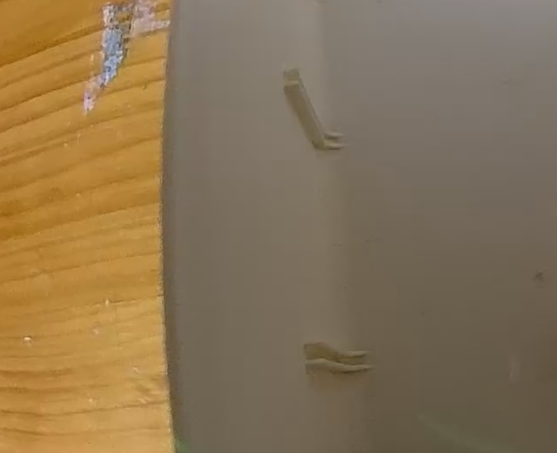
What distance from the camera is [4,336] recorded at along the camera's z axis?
293 millimetres

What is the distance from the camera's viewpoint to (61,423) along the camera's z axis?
10.51 inches

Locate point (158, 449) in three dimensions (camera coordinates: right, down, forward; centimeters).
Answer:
(-6.3, 10.8, 24.8)

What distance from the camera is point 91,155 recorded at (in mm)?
312

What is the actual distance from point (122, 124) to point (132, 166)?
0.03 meters

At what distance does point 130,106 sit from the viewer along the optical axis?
31.5 centimetres

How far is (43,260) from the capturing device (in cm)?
30.0

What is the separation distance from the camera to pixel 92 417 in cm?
26.3

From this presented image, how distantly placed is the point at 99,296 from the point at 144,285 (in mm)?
28

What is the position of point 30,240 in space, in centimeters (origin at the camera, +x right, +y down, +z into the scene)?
(-15.3, 0.1, 30.7)

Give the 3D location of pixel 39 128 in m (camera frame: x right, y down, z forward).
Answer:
(-0.160, -0.072, 0.332)

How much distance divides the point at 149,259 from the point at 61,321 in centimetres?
6.4

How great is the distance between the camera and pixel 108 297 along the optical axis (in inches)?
11.03

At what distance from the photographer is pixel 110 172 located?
0.30 m

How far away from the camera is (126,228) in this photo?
0.951 ft
